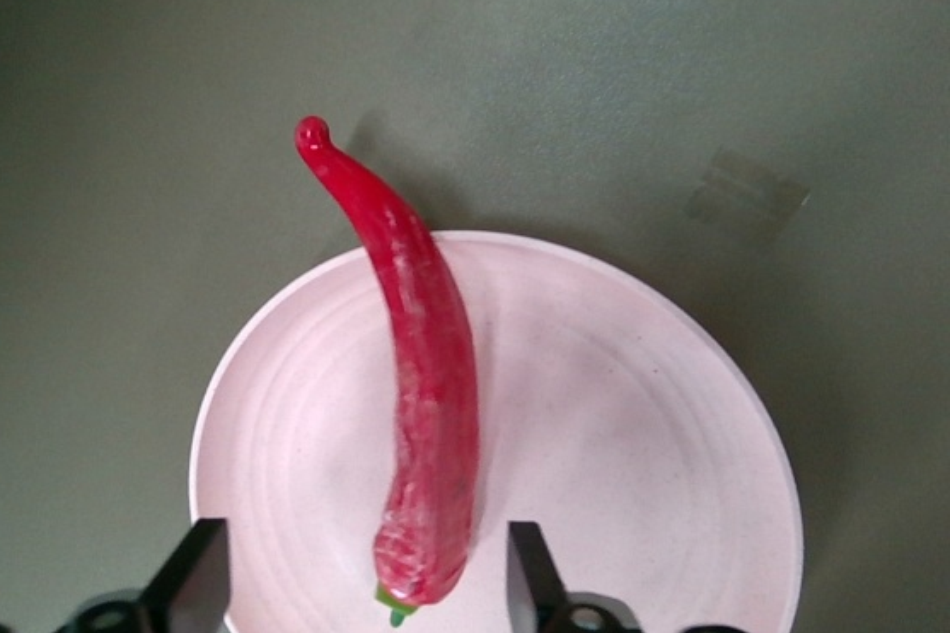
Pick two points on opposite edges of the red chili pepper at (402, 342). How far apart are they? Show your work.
True size ≈ 14.8 cm
Endpoints: (371, 171), (448, 594)
Apparent size = √((448 − 371)² + (594 − 171)²) = 430 px
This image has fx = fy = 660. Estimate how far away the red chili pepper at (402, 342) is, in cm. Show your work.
Depth = focal length × true size ÷ apparent size = 660 × 14.8 ÷ 430 = 22.7 cm
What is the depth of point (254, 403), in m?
0.235
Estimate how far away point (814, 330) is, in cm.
19.9
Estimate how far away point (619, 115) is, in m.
0.203
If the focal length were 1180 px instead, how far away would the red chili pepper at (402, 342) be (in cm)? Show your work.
Depth = focal length × true size ÷ apparent size = 1180 × 14.8 ÷ 430 = 40.6 cm
